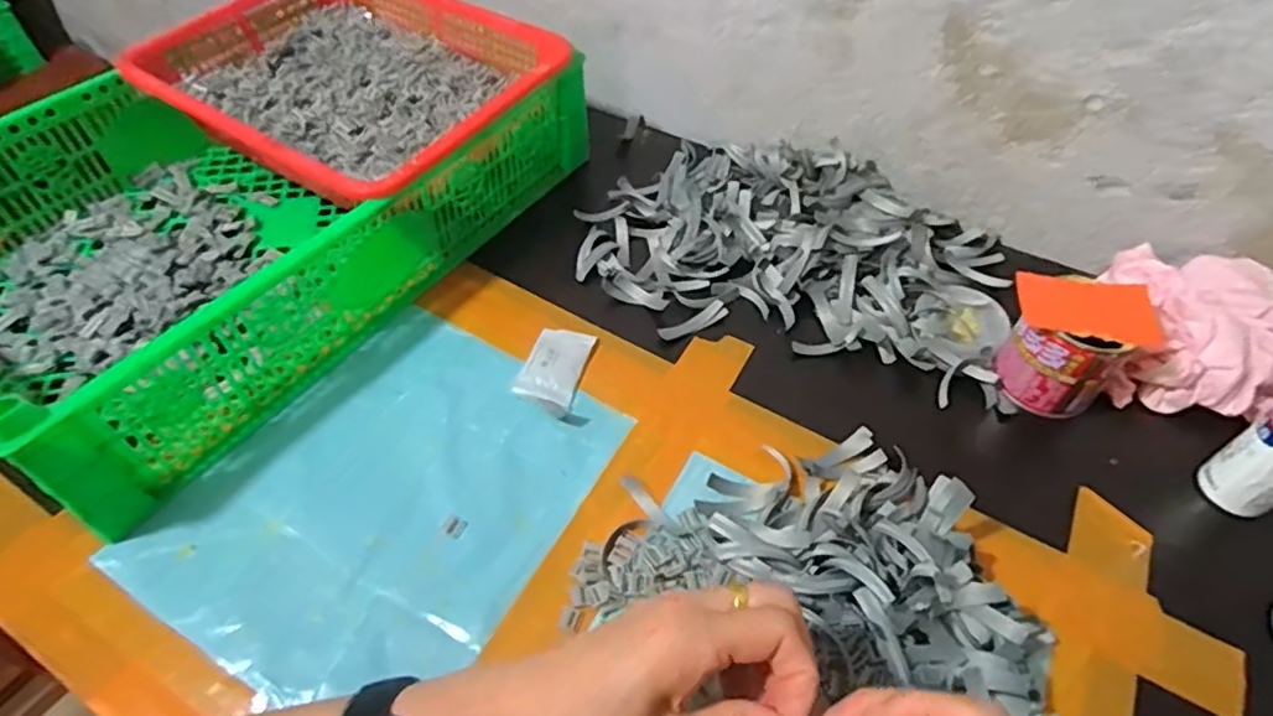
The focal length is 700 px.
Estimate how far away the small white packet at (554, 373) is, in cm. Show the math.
Edges: (583, 333), (551, 415)
True size ~ 6.1 cm
Size in pixels = sqrt((583 - 551)**2 + (415 - 333)**2) = 88 px
Distance = focal length * true size / size in pixels = 700 * 6.1 / 88 = 48.5 cm
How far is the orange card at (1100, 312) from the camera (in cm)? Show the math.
Edges: (1018, 303), (1159, 319)
True size ~ 9.0 cm
Size in pixels = sqrt((1159 - 1018)**2 + (319 - 303)**2) = 142 px
Distance = focal length * true size / size in pixels = 700 * 9.0 / 142 = 44.4 cm
